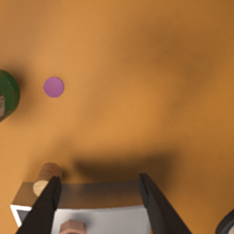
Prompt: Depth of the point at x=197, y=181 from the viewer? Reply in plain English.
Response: The point at x=197, y=181 appears at a camera distance of 233mm.

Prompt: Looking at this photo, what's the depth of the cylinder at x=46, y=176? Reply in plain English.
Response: The distance from the camera to the cylinder at x=46, y=176 comes out to 172mm.

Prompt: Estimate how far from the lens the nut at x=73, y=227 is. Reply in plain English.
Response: The camera sees the nut at x=73, y=227 at a depth of 211mm.

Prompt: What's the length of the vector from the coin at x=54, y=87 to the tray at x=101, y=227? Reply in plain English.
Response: The straight-line distance between the coin at x=54, y=87 and the tray at x=101, y=227 is 193mm.

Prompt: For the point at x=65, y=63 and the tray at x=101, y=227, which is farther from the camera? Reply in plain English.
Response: Looking at the point at x=65, y=63 and the tray at x=101, y=227, the one further back is the tray at x=101, y=227.

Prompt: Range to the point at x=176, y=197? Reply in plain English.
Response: The point at x=176, y=197 appears at a camera distance of 236mm.

